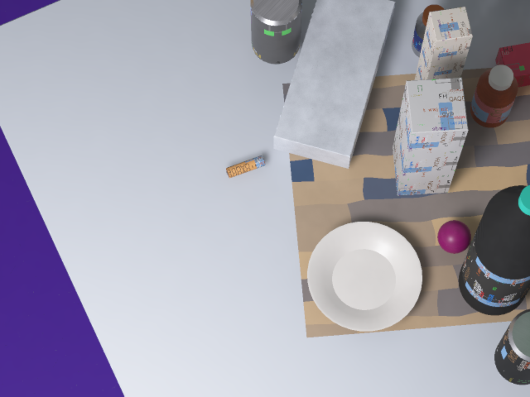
From where the picture was taken, the plate near (x=364, y=276) is about 6.1 feet away.
From where the picture was taken, the can near (x=276, y=29) is about 6.1 feet away.
From where the picture was taken, pixel (x=1, y=136) is about 9.4 feet away.
From where the picture was taken, the box near (x=334, y=79) is about 6.3 feet away.
From where the picture was taken, pixel (x=209, y=98) is about 6.4 feet away.
From where the picture was taken, pixel (x=123, y=292) is about 6.1 feet away.
From the viewpoint of this photo, pixel (x=371, y=262) is 6.1 feet away.
The real-world distance between the can near (x=276, y=29) and the box near (x=334, y=79) is approximately 0.4 feet.
